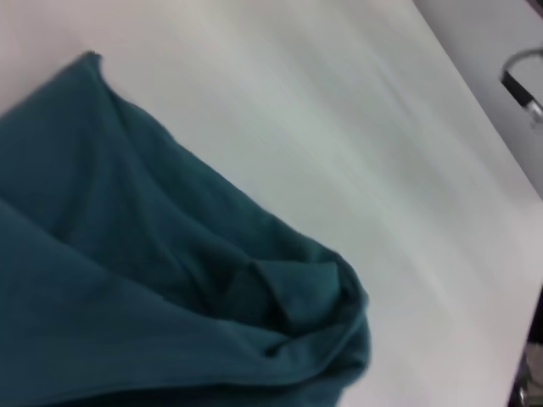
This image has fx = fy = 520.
depth from camera for point (477, 380)
Answer in a sentence. Answer: Point (477, 380) appears at a camera distance of 0.401 m.
Would point (25, 228) be more than 0.41 m from the camera in this shot? Write 1 for yes and 0 for no. Answer: 0
distance from camera to point (394, 66)? Answer in a sentence. Answer: The z-distance from the camera to point (394, 66) is 0.476 m.
